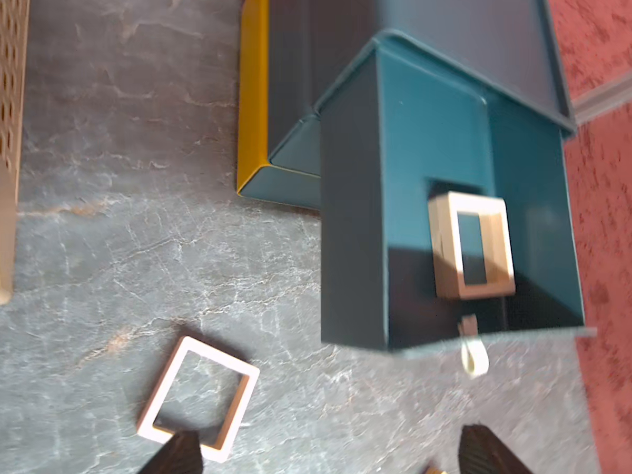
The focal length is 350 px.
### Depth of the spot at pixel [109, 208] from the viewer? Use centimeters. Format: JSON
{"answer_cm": 29.5}

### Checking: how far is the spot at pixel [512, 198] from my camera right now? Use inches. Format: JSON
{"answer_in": 11.4}

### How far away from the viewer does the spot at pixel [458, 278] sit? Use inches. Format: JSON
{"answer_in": 9.4}

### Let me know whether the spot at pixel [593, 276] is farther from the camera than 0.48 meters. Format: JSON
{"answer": true}

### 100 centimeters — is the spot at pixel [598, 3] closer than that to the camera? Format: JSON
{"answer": true}

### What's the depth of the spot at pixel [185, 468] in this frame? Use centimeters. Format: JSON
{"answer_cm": 8.7}

